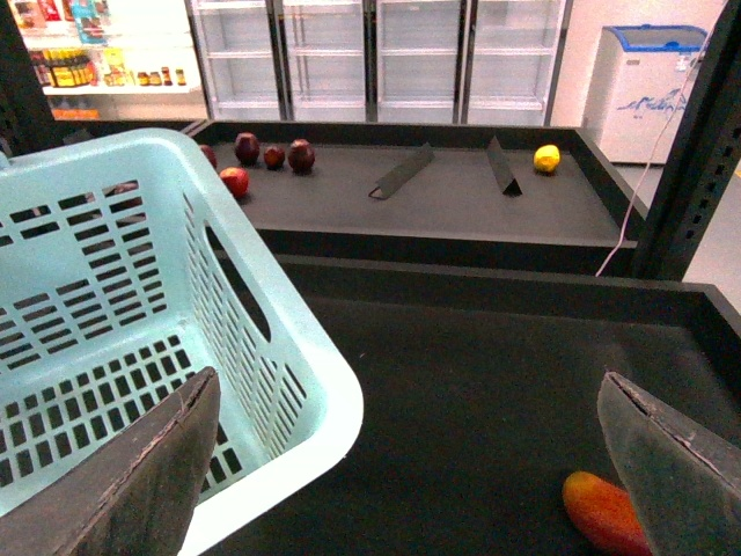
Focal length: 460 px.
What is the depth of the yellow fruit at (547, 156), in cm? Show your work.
Physical span ~ 8.2 cm
Edge pixels: (547, 145), (547, 174)
Span in the image = 174 - 145 = 29 px
Depth = focal length * physical span / span in the image = 460 * 8.2 / 29 = 130.1 cm
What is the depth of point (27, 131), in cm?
78.7
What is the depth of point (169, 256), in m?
0.406
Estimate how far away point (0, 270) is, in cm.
33.6
